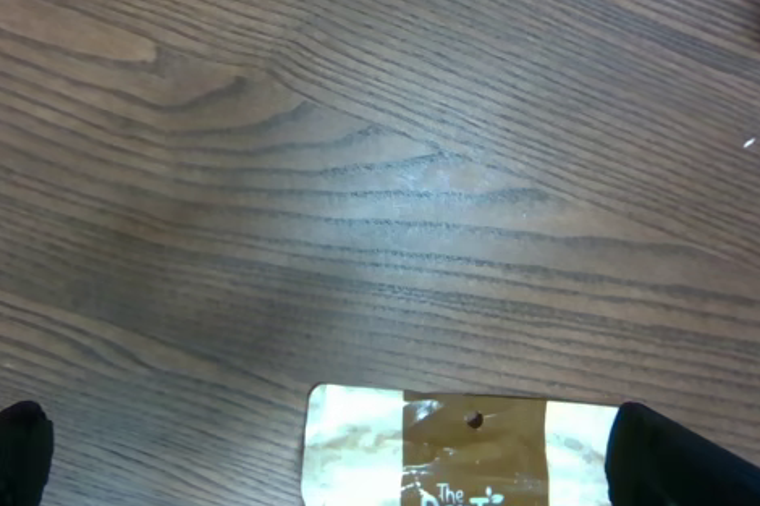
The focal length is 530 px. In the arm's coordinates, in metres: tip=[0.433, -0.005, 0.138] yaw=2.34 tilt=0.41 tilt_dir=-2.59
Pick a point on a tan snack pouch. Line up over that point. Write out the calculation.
Tan snack pouch: pixel (429, 463)
Going straight down, the gripper lands at: (290, 302)
Error right in the picture ≈ 0.068 m
Error up in the picture ≈ -0.078 m
Picture right, in the arm's axes = (cos(yaw), sin(yaw)) = (cos(2.34), sin(2.34)) = (-0.696, 0.718)
Picture up, in the arm's axes = (-sin(yaw), cos(yaw)) = (-0.718, -0.696)
Move = error right · picture right + error up · picture up = 0.068 · (-0.696, 0.718) + (-0.078) · (-0.718, -0.696) = (0.009, 0.103) m
Goal = tip + move = (0.433, -0.005) + (0.009, 0.103) = (0.442, 0.098) m
Distance to move = √(0.009² + 0.103²) = 0.103 m
Already lined up (within 0.02 m)? 0.103 ≥ 0.02, so no
